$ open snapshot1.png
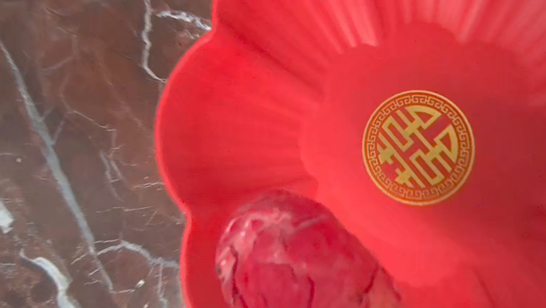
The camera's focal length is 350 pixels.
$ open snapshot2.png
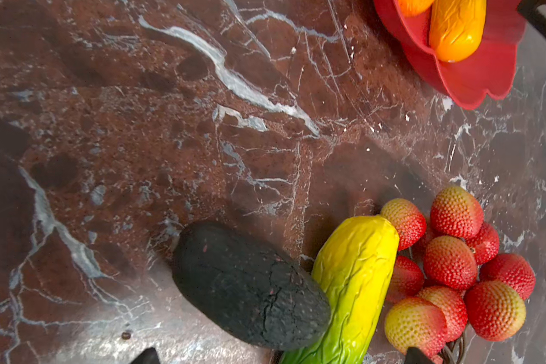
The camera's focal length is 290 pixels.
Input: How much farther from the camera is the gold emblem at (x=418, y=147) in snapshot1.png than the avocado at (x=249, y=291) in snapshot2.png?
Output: 57 mm
